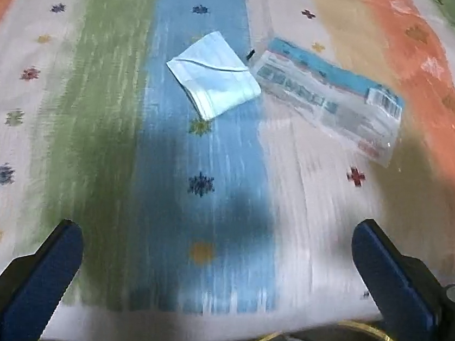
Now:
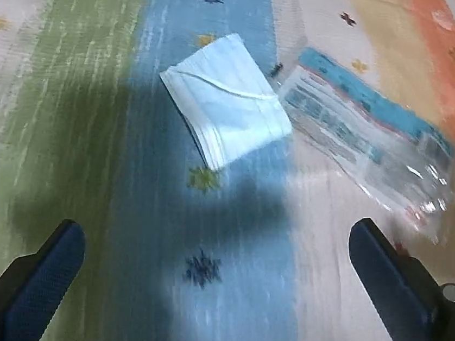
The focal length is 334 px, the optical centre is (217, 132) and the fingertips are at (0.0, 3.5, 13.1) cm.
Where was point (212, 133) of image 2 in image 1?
[203, 96]
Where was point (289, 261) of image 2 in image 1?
[263, 177]
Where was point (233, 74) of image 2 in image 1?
[216, 57]
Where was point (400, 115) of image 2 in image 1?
[352, 79]
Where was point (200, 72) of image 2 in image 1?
[193, 58]
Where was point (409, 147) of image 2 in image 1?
[360, 100]
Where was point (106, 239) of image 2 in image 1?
[134, 169]
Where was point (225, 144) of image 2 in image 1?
[213, 102]
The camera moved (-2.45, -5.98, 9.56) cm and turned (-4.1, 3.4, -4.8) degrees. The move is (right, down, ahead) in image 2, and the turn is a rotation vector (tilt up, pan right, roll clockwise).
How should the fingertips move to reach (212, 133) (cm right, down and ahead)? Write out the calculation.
Match in image 1: (203, 96)
Lens distortion: small
Without the rotation = (203, 96) rotated by (4.1, -3.4, 4.8) degrees = (187, 70)
Parallax in y = 70 - 133 = -63 px
Pixels from centre = 70 - 132 = -62 px
Depth = (focal length * move down - pixels from centre * move ahead) / parallax = (334 * (-5.98) - (-62) * 9.56) / (-63) = (-1997.32 - (-592.72)) / (-63) = -1404.6 / (-63) = 22.3 cm
Right of the camera = (x - centre x) * depth / focal length = (212 - 217) * 22.3 / 334 = -0.3 cm
Down from the camera = (y - centre y) * depth / focal length = (133 - 132) * 22.3 / 334 = 0.1 cm
Offset = (right, down, depth) - fingertips = (-0.3, 0.1, 22.3) - (0.0, 3.5, 13.1) = (-0.3, -3.4, 9.2) cm
Between the fingers? no
